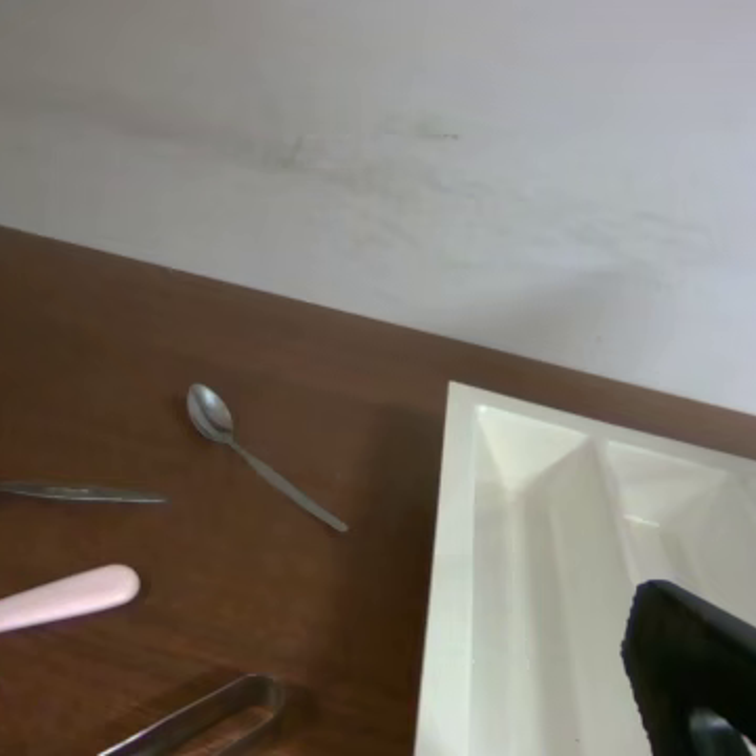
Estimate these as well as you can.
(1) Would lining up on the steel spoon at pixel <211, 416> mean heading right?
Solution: no
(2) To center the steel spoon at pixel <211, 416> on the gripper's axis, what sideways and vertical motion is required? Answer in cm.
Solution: 6.3 to the left / 14.2 down
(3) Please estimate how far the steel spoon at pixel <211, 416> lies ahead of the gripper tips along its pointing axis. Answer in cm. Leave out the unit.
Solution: 31.2
